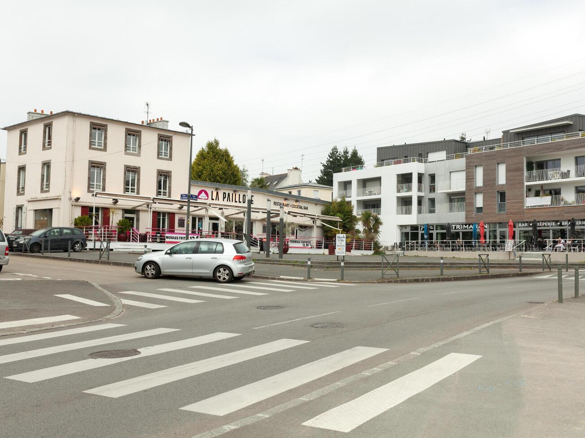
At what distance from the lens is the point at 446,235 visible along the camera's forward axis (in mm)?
58155

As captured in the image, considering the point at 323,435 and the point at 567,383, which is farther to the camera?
the point at 567,383

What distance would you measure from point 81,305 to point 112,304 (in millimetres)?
735

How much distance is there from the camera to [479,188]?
5449 cm

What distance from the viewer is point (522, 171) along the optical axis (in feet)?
166

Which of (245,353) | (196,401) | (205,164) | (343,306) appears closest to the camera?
(196,401)

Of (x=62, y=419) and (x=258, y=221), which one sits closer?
(x=62, y=419)

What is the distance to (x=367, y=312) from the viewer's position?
12106 millimetres

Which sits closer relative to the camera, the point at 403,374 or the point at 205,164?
the point at 403,374

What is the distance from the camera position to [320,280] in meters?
21.3

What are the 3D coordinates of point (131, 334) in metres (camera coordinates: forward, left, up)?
(9.20, 2.67, -1.93)

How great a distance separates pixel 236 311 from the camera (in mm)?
12159

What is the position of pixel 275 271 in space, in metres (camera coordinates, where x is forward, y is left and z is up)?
(24.02, 0.76, -2.31)

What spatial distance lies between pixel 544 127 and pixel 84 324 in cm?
5123

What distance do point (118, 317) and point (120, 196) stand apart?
3103 cm

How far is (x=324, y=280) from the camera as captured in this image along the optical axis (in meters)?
21.4

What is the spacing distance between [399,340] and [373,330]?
1.02 metres

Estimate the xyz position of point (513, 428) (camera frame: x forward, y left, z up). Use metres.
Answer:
(4.59, -1.84, -1.75)

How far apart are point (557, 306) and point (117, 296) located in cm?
1127

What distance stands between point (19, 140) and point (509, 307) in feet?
141

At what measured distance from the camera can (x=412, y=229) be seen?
6122 cm

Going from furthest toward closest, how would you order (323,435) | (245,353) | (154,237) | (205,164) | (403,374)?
(205,164) → (154,237) → (245,353) → (403,374) → (323,435)

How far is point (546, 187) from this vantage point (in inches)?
1977
